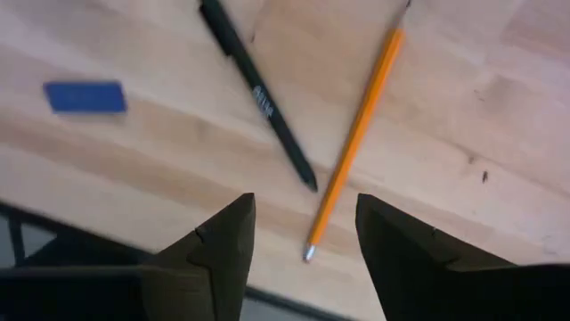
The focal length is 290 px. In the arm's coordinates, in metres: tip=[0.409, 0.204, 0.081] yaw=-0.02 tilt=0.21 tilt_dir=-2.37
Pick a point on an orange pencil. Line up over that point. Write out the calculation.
Orange pencil: at (357, 134)
Where the gripper would land: (321, 121)
Gap right in the image ≈ 0.024 m
Gap up in the image ≈ -0.007 m
Image right, in the arm's axes = (cos(yaw), sin(yaw)) = (cos(-0.02), sin(-0.02)) = (1.000, -0.020)
Image up, in the arm's axes = (-sin(yaw), cos(yaw)) = (0.020, 1.000)
Move = gap right · image right + gap up · image up = 0.024 · (1.000, -0.020) + (-0.007) · (0.020, 1.000) = (0.024, -0.007) m
Goal = tip + move = (0.409, 0.204) + (0.024, -0.007) = (0.433, 0.197) m
Distance to move = √(0.024² + (-0.007)²) = 0.025 m
Lined up before the move (within 0.02 m)? 0.025 ≥ 0.02, so no
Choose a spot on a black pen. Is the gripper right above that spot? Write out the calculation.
Black pen: at (258, 98)
Where the gripper would land: (321, 121)
Gap right in the image ≈ -0.037 m
Gap up in the image ≈ 0.015 m
Image right, in the arm's axes = (cos(yaw), sin(yaw)) = (cos(-0.02), sin(-0.02)) = (1.000, -0.020)
Image up, in the arm's axes = (-sin(yaw), cos(yaw)) = (0.020, 1.000)
Move = gap right · image right + gap up · image up = -0.037 · (1.000, -0.020) + 0.015 · (0.020, 1.000) = (-0.037, 0.016) m
Goal = tip + move = (0.409, 0.204) + (-0.037, 0.016) = (0.372, 0.220) m
Distance to move = √((-0.037)² + 0.016²) = 0.040 m
Lined up (within 0.02 m)? 0.040 ≥ 0.02, so no
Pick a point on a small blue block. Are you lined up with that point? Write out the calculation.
Small blue block: at (85, 96)
Where the gripper would land: (321, 121)
Gap right in the image ≈ -0.157 m
Gap up in the image ≈ 0.010 m
Image right, in the arm's axes = (cos(yaw), sin(yaw)) = (cos(-0.02), sin(-0.02)) = (1.000, -0.020)
Image up, in the arm's axes = (-sin(yaw), cos(yaw)) = (0.020, 1.000)
Move = gap right · image right + gap up · image up = -0.157 · (1.000, -0.020) + 0.010 · (0.020, 1.000) = (-0.157, 0.013) m
Goal = tip + move = (0.409, 0.204) + (-0.157, 0.013) = (0.252, 0.217) m
Distance to move = √((-0.157)² + 0.013²) = 0.158 m
Lined up (within 0.02 m)? 0.158 ≥ 0.02, so no
